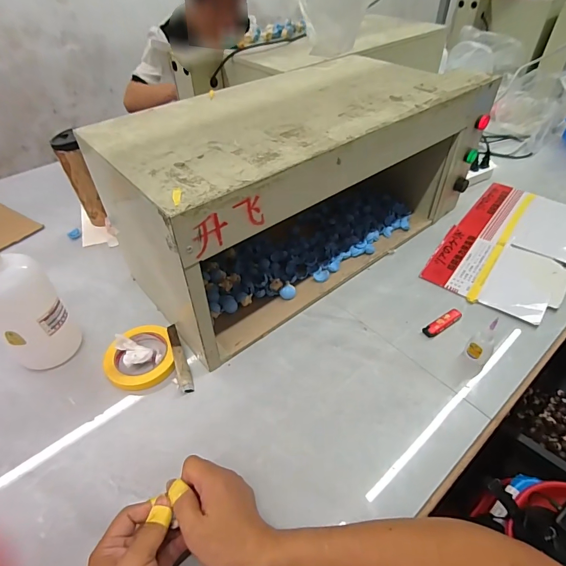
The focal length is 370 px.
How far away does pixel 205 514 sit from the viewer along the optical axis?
14.21 inches

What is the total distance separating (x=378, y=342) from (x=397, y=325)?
53mm

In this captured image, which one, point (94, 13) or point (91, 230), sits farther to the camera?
point (94, 13)

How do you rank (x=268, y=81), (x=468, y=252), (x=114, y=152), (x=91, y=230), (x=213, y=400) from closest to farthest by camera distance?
(x=114, y=152)
(x=213, y=400)
(x=268, y=81)
(x=468, y=252)
(x=91, y=230)

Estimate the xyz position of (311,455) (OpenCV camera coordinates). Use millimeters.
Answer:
(37, 219, 474)

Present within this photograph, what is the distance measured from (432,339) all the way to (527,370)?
0.14m

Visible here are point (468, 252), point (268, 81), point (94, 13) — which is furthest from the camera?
point (94, 13)

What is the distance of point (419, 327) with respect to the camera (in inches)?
24.17

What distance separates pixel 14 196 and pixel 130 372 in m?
0.63

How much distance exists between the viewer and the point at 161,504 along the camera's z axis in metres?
0.38

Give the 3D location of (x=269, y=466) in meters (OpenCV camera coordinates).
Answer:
(-0.016, 0.228, 0.463)

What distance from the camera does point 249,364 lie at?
0.57 meters

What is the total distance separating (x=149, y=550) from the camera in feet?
1.13

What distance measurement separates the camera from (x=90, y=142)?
1.613ft

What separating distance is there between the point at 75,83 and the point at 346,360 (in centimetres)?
201.5

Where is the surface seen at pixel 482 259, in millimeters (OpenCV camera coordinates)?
(384, -46, 717)

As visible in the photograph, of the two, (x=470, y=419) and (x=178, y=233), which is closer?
(x=178, y=233)

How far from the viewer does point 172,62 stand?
2.671ft

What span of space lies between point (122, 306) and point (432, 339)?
0.53 metres

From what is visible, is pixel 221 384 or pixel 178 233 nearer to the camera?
pixel 178 233

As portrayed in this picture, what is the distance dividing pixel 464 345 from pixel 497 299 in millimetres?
131

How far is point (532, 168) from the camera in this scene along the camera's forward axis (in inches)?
42.57

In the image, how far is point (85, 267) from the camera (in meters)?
0.72
